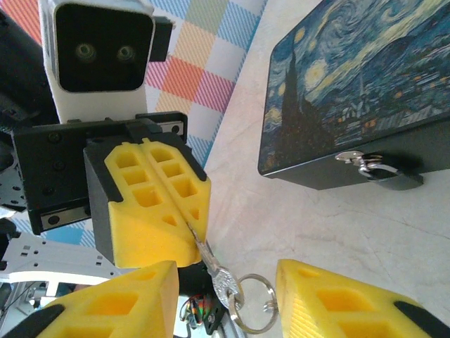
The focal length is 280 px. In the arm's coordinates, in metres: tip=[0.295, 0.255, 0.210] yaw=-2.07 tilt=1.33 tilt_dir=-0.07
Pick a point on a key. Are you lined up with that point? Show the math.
Key: pixel (208, 260)
Where the gripper would land if lowered straight down: (241, 276)
Gap right in the picture: about -0.015 m
Gap up in the picture: about 0.009 m
Picture right, in the arm's axes = (cos(yaw), sin(yaw)) = (cos(-2.07), sin(-2.07)) = (-0.479, -0.878)
Picture up, in the arm's axes = (-sin(yaw), cos(yaw)) = (0.878, -0.479)
Move = gap right * picture right + gap up * picture up = -0.015 * (-0.479, -0.878) + 0.009 * (0.878, -0.479) = (0.015, 0.009) m
Goal = tip + move = (0.295, 0.255) + (0.015, 0.009) = (0.310, 0.264) m
Length of the move = sqrt(0.015^2 + 0.009^2) = 0.017 m
Lined up (within 0.02 m)? 0.017 < 0.02, so yes
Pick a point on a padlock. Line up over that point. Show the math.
Padlock: pixel (380, 172)
Where the gripper would land if lowered straight down: (241, 276)
Gap right in the picture: about -0.014 m, ignoring height (the point only appears right of the landing spot because of the viewpoint)
Gap up in the picture: about 0.105 m
Picture right, in the arm's axes = (cos(yaw), sin(yaw)) = (cos(-2.07), sin(-2.07)) = (-0.479, -0.878)
Picture up, in the arm's axes = (-sin(yaw), cos(yaw)) = (0.878, -0.479)
Move = gap right * picture right + gap up * picture up = -0.014 * (-0.479, -0.878) + 0.105 * (0.878, -0.479) = (0.099, -0.038) m
Goal = tip + move = (0.295, 0.255) + (0.099, -0.038) = (0.394, 0.217) m
Length of the move = sqrt(0.099^2 + (-0.038)^2) = 0.106 m
Lined up before the move (within 0.02 m)? 0.106 >= 0.02, so no
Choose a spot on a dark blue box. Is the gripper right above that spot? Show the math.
Dark blue box: pixel (337, 77)
Where the gripper would land if lowered straight down: (241, 276)
Gap right in the picture: about 0.005 m
Gap up in the picture: about 0.176 m
Picture right, in the arm's axes = (cos(yaw), sin(yaw)) = (cos(-2.07), sin(-2.07)) = (-0.479, -0.878)
Picture up, in the arm's axes = (-sin(yaw), cos(yaw)) = (0.878, -0.479)
Move = gap right * picture right + gap up * picture up = 0.005 * (-0.479, -0.878) + 0.176 * (0.878, -0.479) = (0.152, -0.089) m
Goal = tip + move = (0.295, 0.255) + (0.152, -0.089) = (0.447, 0.166) m
Length of the move = sqrt(0.152^2 + (-0.089)^2) = 0.176 m
Lined up (within 0.02 m)? 0.176 >= 0.02, so no
